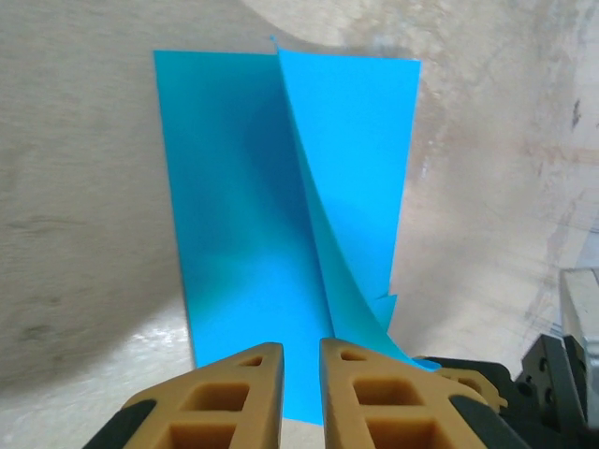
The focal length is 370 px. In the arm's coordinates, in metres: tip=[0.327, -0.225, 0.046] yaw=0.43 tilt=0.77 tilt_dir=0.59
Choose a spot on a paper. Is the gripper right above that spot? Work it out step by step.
Paper: pixel (287, 142)
Spot straight below the gripper: (232, 308)
Gap right in the image: about 0.020 m
Gap up in the image: about 0.049 m
Image right, in the arm's axes = (cos(yaw), sin(yaw)) = (cos(0.43), sin(0.43)) = (0.909, 0.417)
Image up, in the arm's axes = (-sin(yaw), cos(yaw)) = (-0.417, 0.909)
Move = gap right * image right + gap up * image up = 0.020 * (0.909, 0.417) + 0.049 * (-0.417, 0.909) = (-0.002, 0.053) m
Target = tip + move = (0.327, -0.225) + (-0.002, 0.053) = (0.325, -0.172) m
Distance to move = sqrt((-0.002)^2 + 0.053^2) = 0.053 m
Lined up (within 0.02 m)? 0.053 >= 0.02, so no
